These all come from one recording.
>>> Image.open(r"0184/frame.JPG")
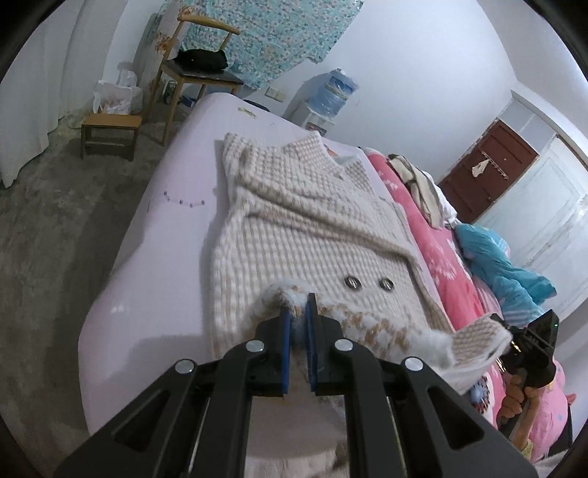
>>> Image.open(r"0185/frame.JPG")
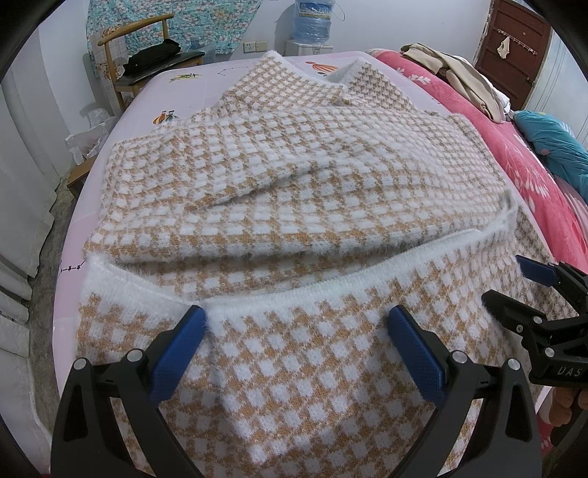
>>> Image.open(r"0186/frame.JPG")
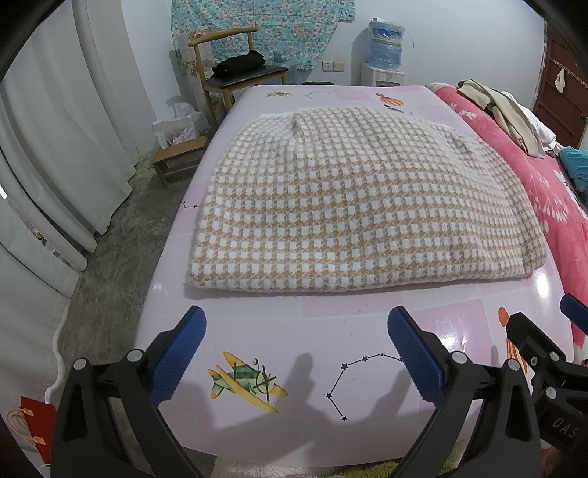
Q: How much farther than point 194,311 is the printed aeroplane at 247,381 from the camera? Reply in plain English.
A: Behind point 194,311, at a greater camera distance, sits the printed aeroplane at 247,381, by 5.2 cm.
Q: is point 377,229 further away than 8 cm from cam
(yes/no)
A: yes
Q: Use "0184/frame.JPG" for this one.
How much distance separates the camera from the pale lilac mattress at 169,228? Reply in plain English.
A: By my estimate, the pale lilac mattress at 169,228 is 20.8 cm from the camera.
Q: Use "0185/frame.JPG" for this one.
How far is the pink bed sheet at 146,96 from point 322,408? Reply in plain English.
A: The distance separating the pink bed sheet at 146,96 and point 322,408 is roughly 46.7 cm.
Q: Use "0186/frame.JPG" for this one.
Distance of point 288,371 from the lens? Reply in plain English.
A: Point 288,371 appears at a camera distance of 15.5 cm.
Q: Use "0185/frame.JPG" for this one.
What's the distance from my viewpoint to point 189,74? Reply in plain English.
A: From where the picture was taken, point 189,74 is about 30.9 cm away.
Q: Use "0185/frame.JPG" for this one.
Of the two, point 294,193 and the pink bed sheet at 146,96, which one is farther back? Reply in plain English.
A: Comparing how far point 294,193 and the pink bed sheet at 146,96 are from the camera, the farther is the pink bed sheet at 146,96.
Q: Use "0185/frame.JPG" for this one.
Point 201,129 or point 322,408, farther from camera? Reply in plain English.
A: When point 201,129 and point 322,408 are compared by camera distance, the farther is point 201,129.
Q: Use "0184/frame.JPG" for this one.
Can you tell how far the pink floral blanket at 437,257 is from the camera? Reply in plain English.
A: Looking through the camera, the pink floral blanket at 437,257 is about 51.1 cm away.
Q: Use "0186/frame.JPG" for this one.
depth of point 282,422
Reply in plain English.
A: From where the picture was taken, point 282,422 is about 13.3 cm away.
